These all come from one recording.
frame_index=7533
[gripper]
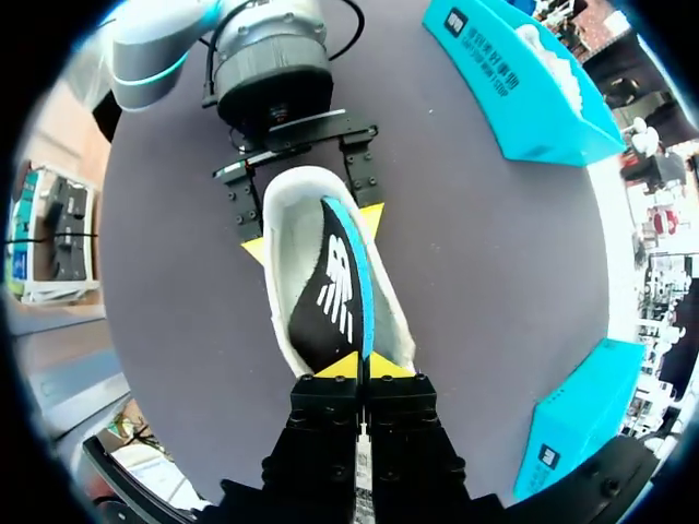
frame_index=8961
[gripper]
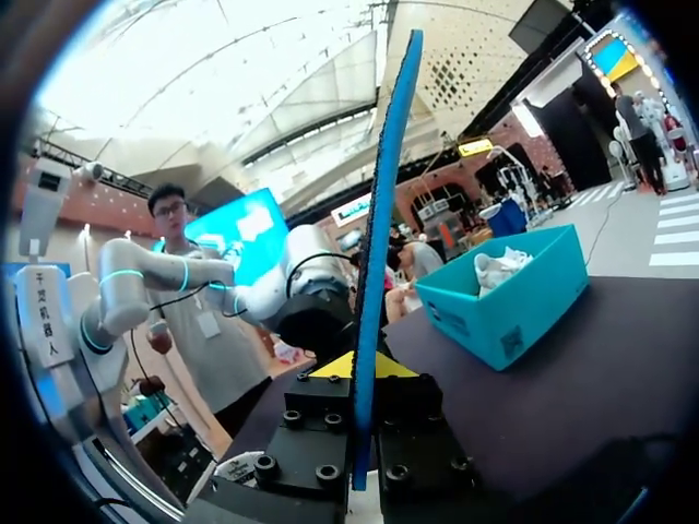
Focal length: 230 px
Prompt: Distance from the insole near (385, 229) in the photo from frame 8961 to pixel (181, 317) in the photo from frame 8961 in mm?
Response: It's about 917 millimeters.

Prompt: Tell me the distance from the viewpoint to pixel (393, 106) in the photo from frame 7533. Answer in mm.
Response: Close to 236 millimeters.

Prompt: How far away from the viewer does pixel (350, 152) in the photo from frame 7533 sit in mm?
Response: The camera is 159 millimeters from pixel (350, 152) in the photo from frame 7533.

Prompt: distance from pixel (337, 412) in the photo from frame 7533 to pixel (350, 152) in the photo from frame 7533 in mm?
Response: About 166 millimeters, straight-line.

